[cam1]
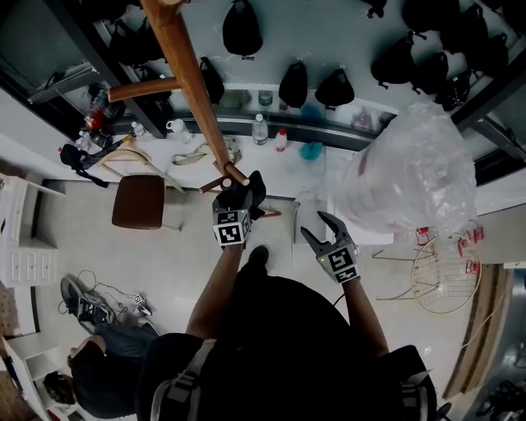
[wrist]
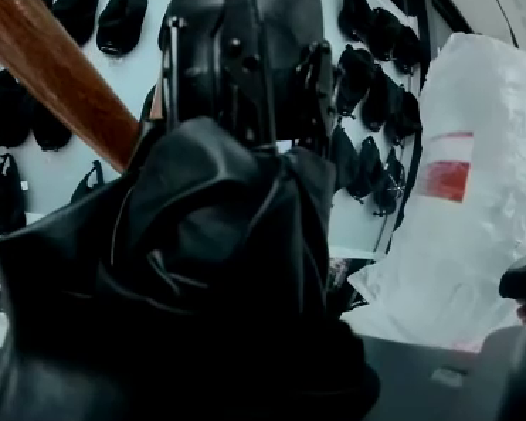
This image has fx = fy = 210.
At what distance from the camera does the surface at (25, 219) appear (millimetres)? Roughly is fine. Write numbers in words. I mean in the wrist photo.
Four hundred twelve millimetres

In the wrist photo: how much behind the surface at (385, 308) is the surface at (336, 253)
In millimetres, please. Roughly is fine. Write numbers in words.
Five hundred sixty-nine millimetres

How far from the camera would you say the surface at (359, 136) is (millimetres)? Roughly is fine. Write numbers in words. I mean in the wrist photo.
Eight hundred thirty-nine millimetres

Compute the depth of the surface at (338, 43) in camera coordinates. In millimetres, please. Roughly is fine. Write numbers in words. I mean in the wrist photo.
Seven hundred twenty-one millimetres

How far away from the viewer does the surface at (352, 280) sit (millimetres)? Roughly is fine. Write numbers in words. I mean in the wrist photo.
Four hundred eighteen millimetres

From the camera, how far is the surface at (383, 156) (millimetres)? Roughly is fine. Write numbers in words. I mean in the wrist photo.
Nine hundred fifteen millimetres

